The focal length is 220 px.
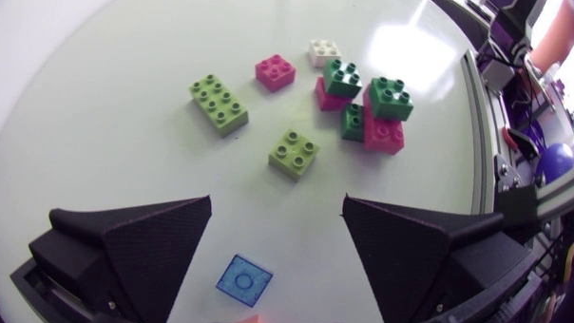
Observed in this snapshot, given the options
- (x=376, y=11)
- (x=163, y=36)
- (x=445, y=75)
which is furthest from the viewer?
(x=376, y=11)

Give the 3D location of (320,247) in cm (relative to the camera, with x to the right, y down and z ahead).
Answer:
(2.8, 7.1, 16.7)

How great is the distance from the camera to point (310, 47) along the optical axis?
0.241 m

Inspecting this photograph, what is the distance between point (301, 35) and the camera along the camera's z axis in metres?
0.265

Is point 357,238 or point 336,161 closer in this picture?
point 357,238

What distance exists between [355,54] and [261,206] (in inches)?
9.17

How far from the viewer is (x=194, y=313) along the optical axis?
0.133m

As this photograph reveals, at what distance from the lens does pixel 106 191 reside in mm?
160

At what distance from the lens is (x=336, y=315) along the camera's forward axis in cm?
14.4

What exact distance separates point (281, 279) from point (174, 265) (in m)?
0.106

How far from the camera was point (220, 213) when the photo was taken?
16.9 centimetres

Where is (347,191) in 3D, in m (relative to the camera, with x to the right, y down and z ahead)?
(0.054, 0.027, 0.187)

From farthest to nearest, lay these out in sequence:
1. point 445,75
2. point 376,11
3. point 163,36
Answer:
point 376,11, point 445,75, point 163,36

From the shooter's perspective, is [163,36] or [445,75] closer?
[163,36]

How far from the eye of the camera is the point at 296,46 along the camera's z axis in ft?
0.834

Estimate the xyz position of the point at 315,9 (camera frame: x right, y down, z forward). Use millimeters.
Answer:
(54, -261, 304)

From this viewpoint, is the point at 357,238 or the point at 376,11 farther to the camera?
the point at 376,11

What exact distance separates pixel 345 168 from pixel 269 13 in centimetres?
26.7

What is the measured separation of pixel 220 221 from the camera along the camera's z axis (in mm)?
166

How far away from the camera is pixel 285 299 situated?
0.148 metres

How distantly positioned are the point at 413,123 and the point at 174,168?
0.265 meters

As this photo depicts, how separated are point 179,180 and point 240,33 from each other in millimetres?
214

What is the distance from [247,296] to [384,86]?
7.54 inches
